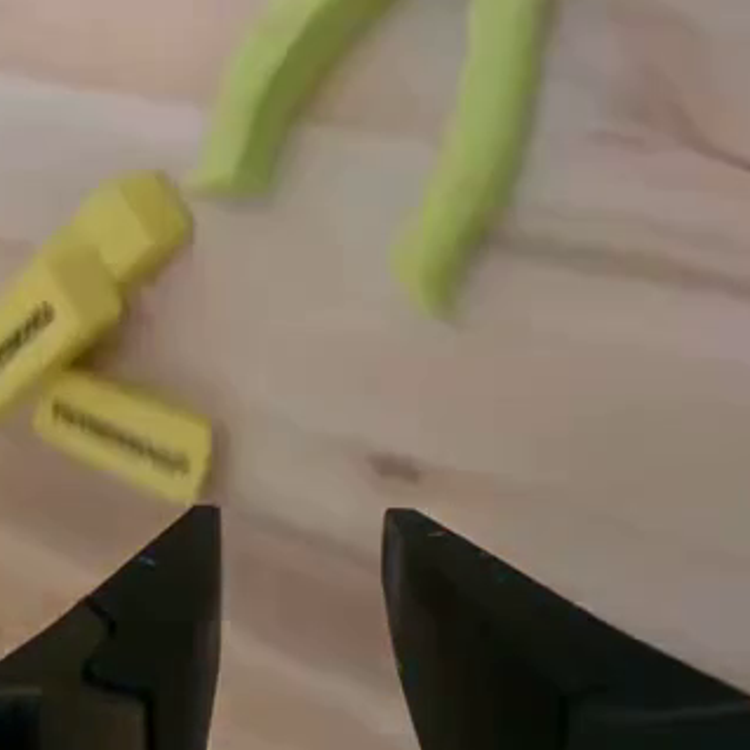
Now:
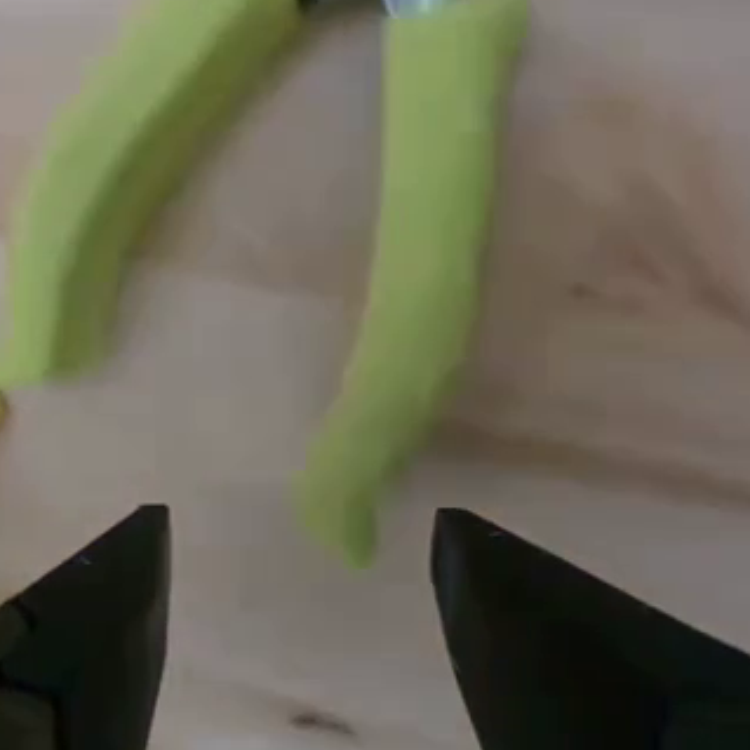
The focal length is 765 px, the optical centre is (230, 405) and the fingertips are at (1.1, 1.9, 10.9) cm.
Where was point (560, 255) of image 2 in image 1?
[588, 110]
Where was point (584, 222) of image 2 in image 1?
[606, 88]
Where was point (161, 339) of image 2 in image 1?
[311, 175]
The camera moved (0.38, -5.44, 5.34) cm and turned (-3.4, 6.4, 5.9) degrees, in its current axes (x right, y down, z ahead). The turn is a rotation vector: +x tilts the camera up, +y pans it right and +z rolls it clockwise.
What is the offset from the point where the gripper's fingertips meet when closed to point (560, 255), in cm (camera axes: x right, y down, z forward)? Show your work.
Same point in image 1: (588, 110)
Lens distortion: small
Corrected for the turn = (588, 110) rotated by (3.4, -6.4, -5.9) degrees = (463, 40)
Parallax in y = 40 - 255 = -215 px
Pixels from centre = 40 - 405 = -365 px
Depth = (focal length · move down - pixels from centre · move ahead) / parallax = (765 · (-5.44) - (-365) · 5.34) / (-215) = (-4161.6 - (-1949.1)) / (-215) = -2212.5 / (-215) = 10.3 cm
Right of the camera = (x - centre x) · depth / focal length = (560 - 230) · 10.3 / 765 = 4.4 cm
Down from the camera = (y - centre y) · depth / focal length = (255 - 405) · 10.3 / 765 = -2.0 cm
Offset = (right, down, depth) - fingertips = (4.4, -2.0, 10.3) - (1.1, 1.9, 10.9) = (3.3, -3.9, -0.6) cm
Between the fingers? no
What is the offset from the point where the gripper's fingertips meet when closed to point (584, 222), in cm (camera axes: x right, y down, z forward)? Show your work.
Same point in image 1: (606, 88)
Lens distortion: small
Corrected for the turn = (606, 88) rotated by (3.4, -6.4, -5.9) degrees = (478, 17)
Parallax in y = 17 - 222 = -205 px
Pixels from centre = 17 - 405 = -388 px
Depth = (focal length · move down - pixels from centre · move ahead) / parallax = (765 · (-5.44) - (-388) · 5.34) / (-205) = (-4161.6 - (-2071.92)) / (-205) = -2089.68 / (-205) = 10.2 cm
Right of the camera = (x - centre x) · depth / focal length = (584 - 230) · 10.2 / 765 = 4.7 cm
Down from the camera = (y - centre y) · depth / focal length = (222 - 405) · 10.2 / 765 = -2.4 cm
Offset = (right, down, depth) - fingertips = (4.7, -2.4, 10.2) - (1.1, 1.9, 10.9) = (3.6, -4.3, -0.7) cm
Between the fingers? no
